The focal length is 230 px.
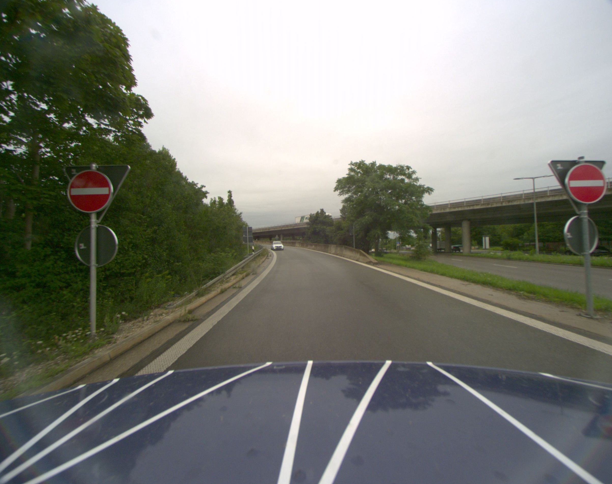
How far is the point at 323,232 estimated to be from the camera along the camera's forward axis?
139 ft

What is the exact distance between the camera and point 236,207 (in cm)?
2667

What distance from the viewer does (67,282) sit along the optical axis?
456cm

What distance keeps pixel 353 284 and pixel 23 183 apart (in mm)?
9068

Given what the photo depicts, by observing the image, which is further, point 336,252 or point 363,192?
point 336,252

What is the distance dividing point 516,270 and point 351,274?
38.9 ft

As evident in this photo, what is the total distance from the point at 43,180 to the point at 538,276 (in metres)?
19.5

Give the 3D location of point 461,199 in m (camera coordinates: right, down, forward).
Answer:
(25.13, -6.79, 36.98)

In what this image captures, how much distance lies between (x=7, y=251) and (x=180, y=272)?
5.03 meters

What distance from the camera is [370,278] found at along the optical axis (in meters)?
9.81

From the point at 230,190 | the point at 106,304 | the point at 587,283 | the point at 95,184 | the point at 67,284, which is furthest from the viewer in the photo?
the point at 230,190

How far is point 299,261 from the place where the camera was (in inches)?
742

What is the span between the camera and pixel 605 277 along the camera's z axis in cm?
1121

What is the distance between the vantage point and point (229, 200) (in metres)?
23.8

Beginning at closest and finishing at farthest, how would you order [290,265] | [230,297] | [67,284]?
1. [67,284]
2. [230,297]
3. [290,265]

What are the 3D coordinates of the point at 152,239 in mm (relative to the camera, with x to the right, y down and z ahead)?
(-4676, -80, 7186)

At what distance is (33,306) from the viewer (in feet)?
12.9

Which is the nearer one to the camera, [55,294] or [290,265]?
[55,294]

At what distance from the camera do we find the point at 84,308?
5.09 m

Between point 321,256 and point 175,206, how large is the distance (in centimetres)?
1600

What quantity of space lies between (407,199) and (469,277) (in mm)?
14439

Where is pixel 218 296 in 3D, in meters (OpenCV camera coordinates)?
(-2.79, 1.74, 7.45)

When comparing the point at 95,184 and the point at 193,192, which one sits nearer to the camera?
the point at 95,184
